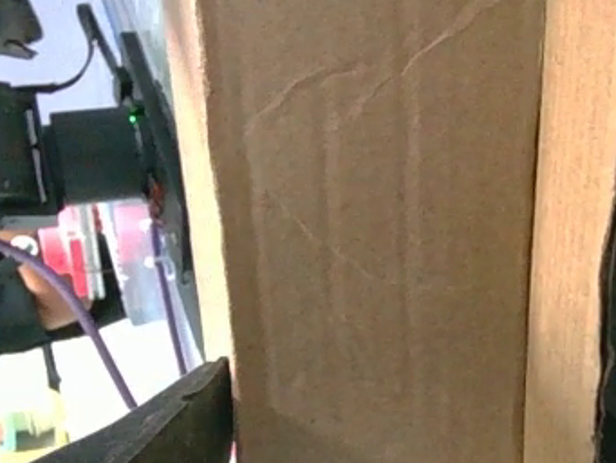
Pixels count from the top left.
the spot at (127, 163) camera range	52.9 centimeters.
depth of the spot at (270, 295)	10.6 centimeters.
distance camera to the spot at (147, 308)	81.9 centimeters.
camera-nearest of the spot at (174, 156) and the spot at (295, 4)	The spot at (295, 4).
